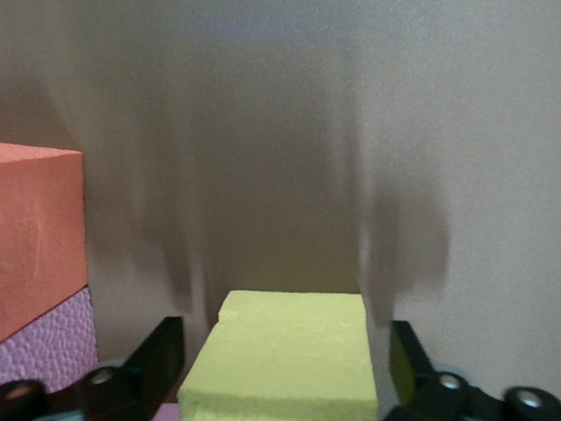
**Question:** Are both of these false from the camera's view: 'the orange block at 41,179 is left of the gripper' and 'the gripper is right of the orange block at 41,179'?
**Answer:** no

**Question:** If you read the image row by row starting at the top edge, which of the purple block at 52,351 or the orange block at 41,179 comes up first?
**Answer:** the orange block

**Question:** If this photo were mirrored left to right, would the orange block at 41,179 end up on the right half?
**Answer:** yes

